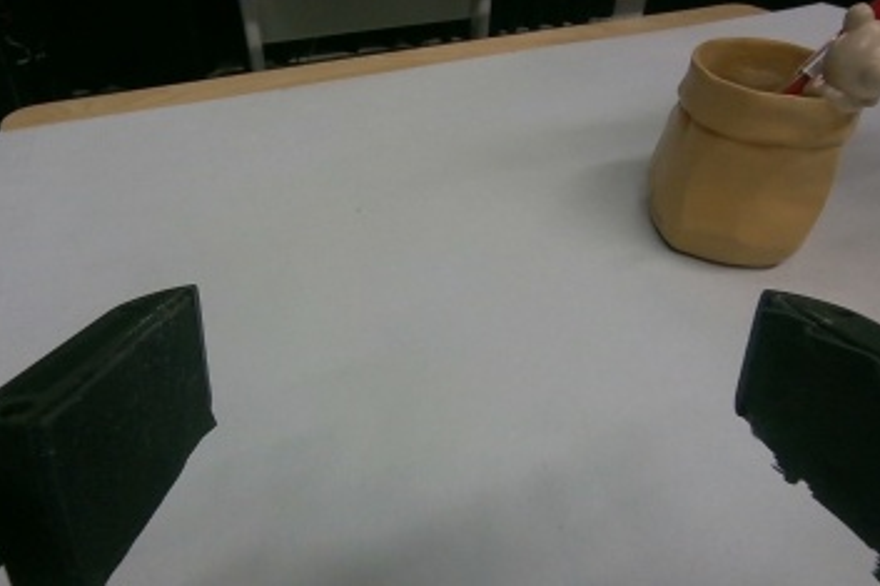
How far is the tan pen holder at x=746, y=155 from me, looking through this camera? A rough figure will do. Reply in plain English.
Relative to the camera, the tan pen holder at x=746, y=155 sits at a depth of 9 inches.
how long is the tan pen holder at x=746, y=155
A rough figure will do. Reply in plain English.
Physically, the tan pen holder at x=746, y=155 is about 4 inches in length.
